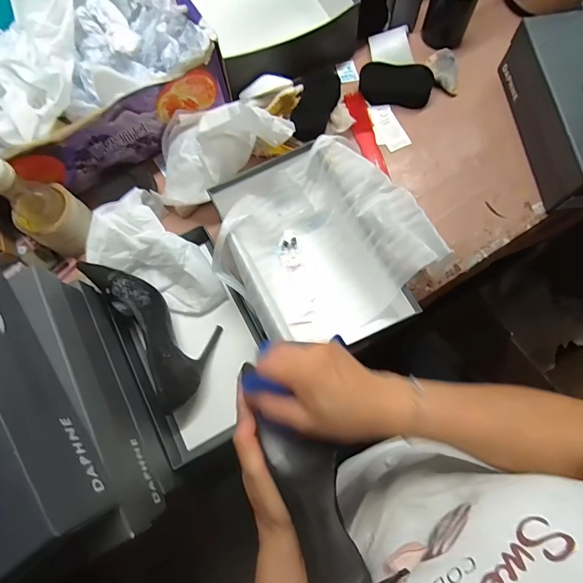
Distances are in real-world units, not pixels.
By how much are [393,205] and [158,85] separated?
37.9 centimetres

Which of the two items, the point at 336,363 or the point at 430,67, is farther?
the point at 430,67

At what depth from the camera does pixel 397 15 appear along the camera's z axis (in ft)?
2.244

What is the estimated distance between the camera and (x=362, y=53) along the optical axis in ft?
2.278

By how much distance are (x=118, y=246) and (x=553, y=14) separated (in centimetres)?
88.1

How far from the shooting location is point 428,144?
0.645m

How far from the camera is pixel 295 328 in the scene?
1.832 ft

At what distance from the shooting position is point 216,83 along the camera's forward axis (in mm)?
595

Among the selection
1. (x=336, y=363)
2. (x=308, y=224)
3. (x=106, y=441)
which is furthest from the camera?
(x=308, y=224)

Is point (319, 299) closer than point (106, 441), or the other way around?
point (106, 441)

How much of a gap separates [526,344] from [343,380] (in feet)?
3.648

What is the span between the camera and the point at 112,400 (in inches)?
16.69

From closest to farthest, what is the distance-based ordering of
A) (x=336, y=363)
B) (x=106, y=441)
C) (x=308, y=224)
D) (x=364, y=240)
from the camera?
(x=336, y=363)
(x=106, y=441)
(x=364, y=240)
(x=308, y=224)

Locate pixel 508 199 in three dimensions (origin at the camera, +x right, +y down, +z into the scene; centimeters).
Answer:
(34.9, -14.9, 60.3)

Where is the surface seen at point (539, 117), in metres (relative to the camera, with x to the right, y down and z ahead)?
(0.386, -0.271, 0.581)

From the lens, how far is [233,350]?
559mm

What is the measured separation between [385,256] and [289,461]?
0.292 metres

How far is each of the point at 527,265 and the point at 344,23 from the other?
845 mm

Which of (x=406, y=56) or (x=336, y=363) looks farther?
(x=406, y=56)

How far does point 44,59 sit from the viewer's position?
19.78 inches

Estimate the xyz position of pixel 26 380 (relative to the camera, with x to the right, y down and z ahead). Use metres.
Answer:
(-0.228, 0.077, 0.323)

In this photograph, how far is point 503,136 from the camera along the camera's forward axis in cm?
64.3

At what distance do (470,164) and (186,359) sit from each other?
0.555m
